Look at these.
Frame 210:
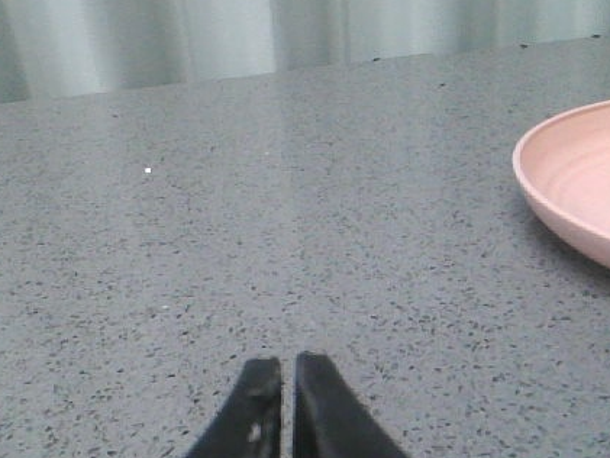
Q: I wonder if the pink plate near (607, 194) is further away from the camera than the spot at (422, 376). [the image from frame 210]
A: Yes
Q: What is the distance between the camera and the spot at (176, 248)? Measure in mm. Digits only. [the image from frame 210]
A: 330
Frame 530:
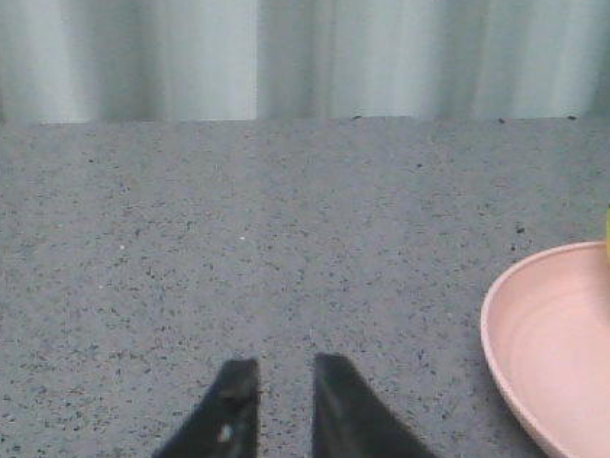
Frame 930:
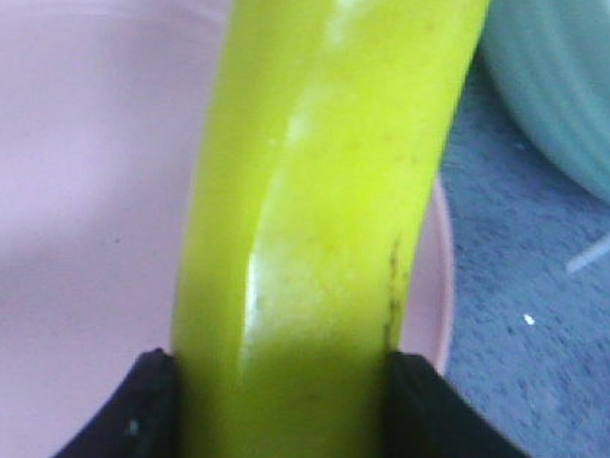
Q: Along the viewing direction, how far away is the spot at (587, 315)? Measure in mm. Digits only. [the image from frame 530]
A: 370
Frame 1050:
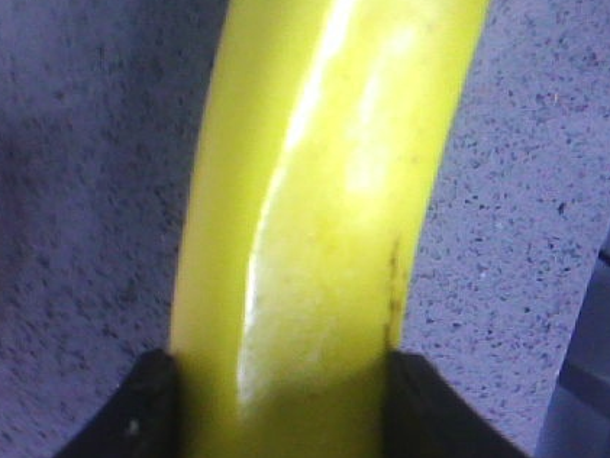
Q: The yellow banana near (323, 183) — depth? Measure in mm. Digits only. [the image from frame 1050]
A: 106
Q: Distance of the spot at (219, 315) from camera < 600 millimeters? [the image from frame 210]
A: Yes
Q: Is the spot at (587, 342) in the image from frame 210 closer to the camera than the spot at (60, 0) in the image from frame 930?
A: No
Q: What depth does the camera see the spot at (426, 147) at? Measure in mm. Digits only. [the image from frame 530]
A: 569
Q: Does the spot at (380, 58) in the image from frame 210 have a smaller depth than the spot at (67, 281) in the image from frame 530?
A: No
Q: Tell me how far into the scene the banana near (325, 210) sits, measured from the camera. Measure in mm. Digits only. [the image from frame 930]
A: 109
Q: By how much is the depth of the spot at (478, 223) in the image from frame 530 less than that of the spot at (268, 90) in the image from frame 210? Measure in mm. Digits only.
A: 101
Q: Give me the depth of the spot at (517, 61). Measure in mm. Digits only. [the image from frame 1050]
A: 280
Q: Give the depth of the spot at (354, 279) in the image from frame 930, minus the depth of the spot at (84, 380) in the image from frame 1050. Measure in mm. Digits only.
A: -122
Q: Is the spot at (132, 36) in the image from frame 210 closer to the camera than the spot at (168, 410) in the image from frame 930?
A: No
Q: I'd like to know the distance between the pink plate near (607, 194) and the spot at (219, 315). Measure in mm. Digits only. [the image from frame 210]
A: 186
